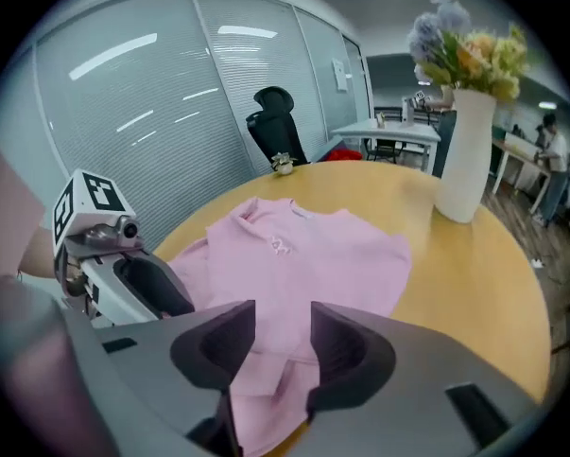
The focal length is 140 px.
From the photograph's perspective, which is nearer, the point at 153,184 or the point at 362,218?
the point at 362,218

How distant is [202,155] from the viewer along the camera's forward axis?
0.805m

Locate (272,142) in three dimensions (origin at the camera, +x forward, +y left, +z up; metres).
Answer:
(0.775, 0.072, 0.513)

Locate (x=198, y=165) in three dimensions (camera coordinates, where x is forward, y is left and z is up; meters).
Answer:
(0.811, 0.563, 0.421)

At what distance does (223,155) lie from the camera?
900mm

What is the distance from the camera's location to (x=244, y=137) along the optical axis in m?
0.933

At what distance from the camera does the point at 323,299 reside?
0.480 ft

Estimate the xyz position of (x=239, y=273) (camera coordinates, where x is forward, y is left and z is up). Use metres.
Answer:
(0.208, 0.070, -0.070)

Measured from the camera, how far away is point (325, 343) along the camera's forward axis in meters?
0.084

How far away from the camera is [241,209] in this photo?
0.319 meters

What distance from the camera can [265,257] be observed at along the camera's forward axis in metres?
0.225

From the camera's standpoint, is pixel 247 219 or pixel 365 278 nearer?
pixel 365 278

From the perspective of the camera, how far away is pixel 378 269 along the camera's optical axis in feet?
0.498

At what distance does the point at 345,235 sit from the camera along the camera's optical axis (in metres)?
0.217

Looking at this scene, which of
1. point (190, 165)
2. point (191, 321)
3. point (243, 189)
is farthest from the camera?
point (190, 165)

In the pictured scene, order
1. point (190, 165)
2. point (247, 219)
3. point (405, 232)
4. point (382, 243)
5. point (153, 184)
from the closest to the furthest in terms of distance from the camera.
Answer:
point (382, 243) < point (405, 232) < point (247, 219) < point (153, 184) < point (190, 165)

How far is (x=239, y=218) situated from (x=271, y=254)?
0.409 ft

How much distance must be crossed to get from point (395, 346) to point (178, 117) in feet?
3.763

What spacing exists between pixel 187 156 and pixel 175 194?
25.4 cm

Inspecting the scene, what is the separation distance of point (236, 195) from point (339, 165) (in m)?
0.426

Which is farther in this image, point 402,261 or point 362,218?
point 362,218

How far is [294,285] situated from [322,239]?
0.089 meters

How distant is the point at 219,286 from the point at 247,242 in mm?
93
